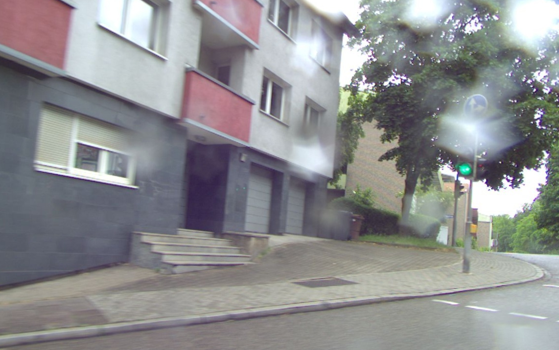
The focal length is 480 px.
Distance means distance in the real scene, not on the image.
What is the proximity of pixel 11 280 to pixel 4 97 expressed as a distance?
2914mm

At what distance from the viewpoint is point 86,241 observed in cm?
901

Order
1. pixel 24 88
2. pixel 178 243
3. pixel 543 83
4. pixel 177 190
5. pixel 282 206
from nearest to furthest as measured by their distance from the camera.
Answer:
pixel 24 88, pixel 178 243, pixel 177 190, pixel 282 206, pixel 543 83

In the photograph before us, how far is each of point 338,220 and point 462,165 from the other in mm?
6177

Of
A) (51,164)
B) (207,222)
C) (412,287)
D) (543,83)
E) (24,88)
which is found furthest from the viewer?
(543,83)

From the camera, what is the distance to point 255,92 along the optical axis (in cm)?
1412

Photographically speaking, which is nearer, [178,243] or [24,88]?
[24,88]

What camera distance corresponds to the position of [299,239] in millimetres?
14867

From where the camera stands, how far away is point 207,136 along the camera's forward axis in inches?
500

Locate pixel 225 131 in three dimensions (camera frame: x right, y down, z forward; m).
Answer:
(-1.41, -1.08, 12.49)

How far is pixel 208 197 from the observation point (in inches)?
521

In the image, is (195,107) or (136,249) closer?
(136,249)

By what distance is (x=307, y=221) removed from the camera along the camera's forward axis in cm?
1825

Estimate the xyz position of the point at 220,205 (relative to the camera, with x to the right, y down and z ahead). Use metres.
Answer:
(-1.63, 0.80, 13.09)

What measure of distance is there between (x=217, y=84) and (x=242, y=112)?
141cm

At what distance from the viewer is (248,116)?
13.8m

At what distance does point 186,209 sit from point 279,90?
5.13 meters

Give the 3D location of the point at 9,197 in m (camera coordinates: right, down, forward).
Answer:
(-4.42, 0.34, 7.49)

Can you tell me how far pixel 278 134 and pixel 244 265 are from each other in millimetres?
5641

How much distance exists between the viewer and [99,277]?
338 inches

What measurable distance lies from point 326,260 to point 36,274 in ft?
23.1

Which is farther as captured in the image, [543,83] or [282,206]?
[543,83]

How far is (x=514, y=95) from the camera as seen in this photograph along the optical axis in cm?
1910
